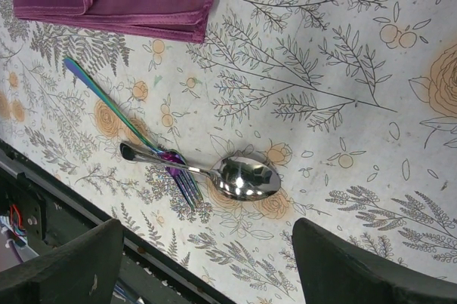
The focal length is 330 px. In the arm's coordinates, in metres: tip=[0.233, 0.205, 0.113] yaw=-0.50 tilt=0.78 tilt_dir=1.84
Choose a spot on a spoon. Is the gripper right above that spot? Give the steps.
Spoon: at (247, 181)
Where the gripper would land: (295, 167)
Gap right in the image ~ -0.034 m
Gap up in the image ~ -0.015 m
Image right, in the arm's axes = (cos(yaw), sin(yaw)) = (cos(-0.50), sin(-0.50)) = (0.878, -0.479)
Image up, in the arm's axes = (-sin(yaw), cos(yaw)) = (0.479, 0.878)
Move = gap right * image right + gap up * image up = -0.034 * (0.878, -0.479) + (-0.015) * (0.479, 0.878) = (-0.037, 0.003) m
New position = tip + move = (0.233, 0.205) + (-0.037, 0.003) = (0.196, 0.208) m
Distance to move = sqrt((-0.037)**2 + 0.003**2) = 0.037 m
Lined up (within 0.02 m)? 0.037 >= 0.02, so no
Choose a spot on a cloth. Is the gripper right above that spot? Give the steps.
Cloth: at (169, 19)
Where the gripper would land: (295, 167)
Gap right in the image ~ -0.107 m
Gap up in the image ~ 0.104 m
Image right, in the arm's axes = (cos(yaw), sin(yaw)) = (cos(-0.50), sin(-0.50)) = (0.878, -0.479)
Image up, in the arm's axes = (-sin(yaw), cos(yaw)) = (0.479, 0.878)
Move = gap right * image right + gap up * image up = -0.107 * (0.878, -0.479) + 0.104 * (0.479, 0.878) = (-0.044, 0.143) m
New position = tip + move = (0.233, 0.205) + (-0.044, 0.143) = (0.189, 0.348) m
Distance to move = sqrt((-0.044)**2 + 0.143**2) = 0.150 m
Lined up (within 0.02 m)? 0.150 >= 0.02, so no
